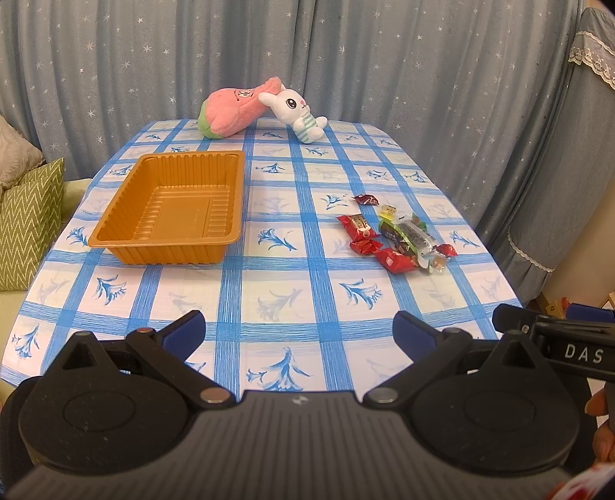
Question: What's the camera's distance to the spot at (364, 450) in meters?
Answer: around 0.043 metres

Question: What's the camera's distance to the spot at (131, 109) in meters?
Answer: around 0.832 metres

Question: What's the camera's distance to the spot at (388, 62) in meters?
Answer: around 0.847 metres

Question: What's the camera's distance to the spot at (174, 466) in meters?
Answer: around 0.036 metres

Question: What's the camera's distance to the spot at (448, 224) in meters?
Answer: around 0.530 metres

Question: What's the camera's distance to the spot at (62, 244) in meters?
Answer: around 0.377 metres

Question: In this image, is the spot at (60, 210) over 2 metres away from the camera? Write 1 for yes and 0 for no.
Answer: 0

